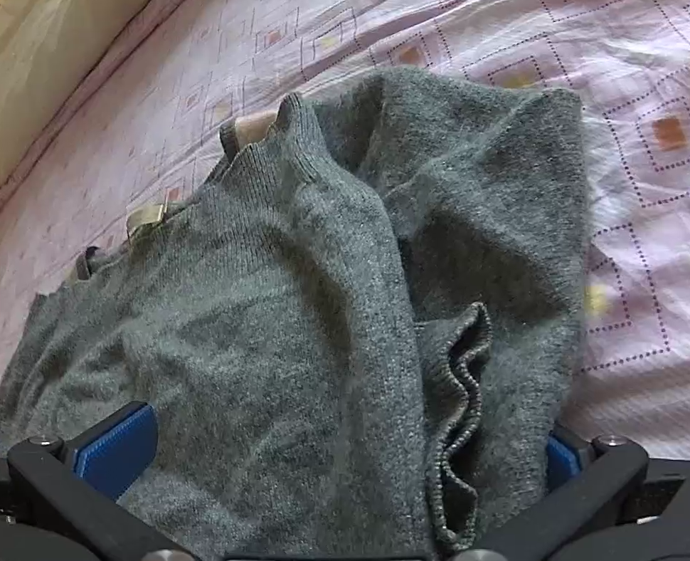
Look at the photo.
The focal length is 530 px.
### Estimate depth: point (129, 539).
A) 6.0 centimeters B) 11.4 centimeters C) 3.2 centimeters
A) 6.0 centimeters

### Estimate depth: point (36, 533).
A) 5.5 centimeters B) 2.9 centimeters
A) 5.5 centimeters

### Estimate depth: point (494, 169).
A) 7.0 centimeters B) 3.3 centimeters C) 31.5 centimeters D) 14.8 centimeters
D) 14.8 centimeters

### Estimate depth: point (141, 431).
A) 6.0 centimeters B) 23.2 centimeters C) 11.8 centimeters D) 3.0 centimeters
C) 11.8 centimeters

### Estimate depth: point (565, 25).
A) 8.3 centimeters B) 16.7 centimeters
B) 16.7 centimeters

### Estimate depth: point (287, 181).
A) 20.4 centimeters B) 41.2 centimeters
A) 20.4 centimeters

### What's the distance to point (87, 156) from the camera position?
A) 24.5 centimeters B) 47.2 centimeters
B) 47.2 centimeters

